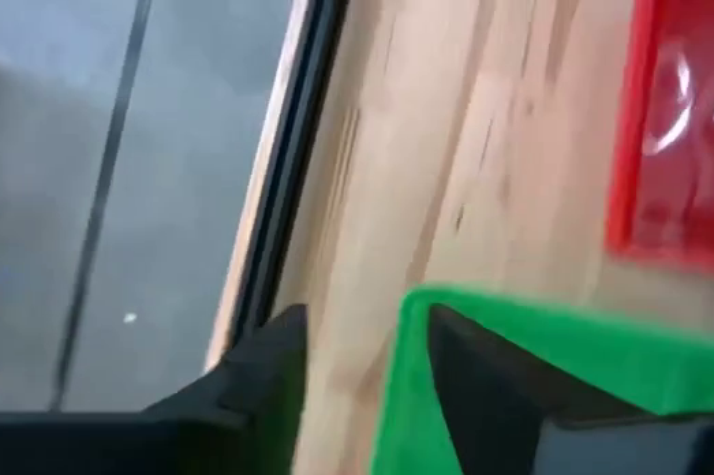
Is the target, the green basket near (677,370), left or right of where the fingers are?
The side of the gripper that the green basket is on is the right.
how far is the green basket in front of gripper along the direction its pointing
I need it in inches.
The gripper's remaining advance to be level with the green basket is 3.1 in.
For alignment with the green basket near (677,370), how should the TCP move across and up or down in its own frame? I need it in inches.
The alignment correction needed for the green basket near (677,370) in the tool frame is 6.0 in right and 2.7 in down.
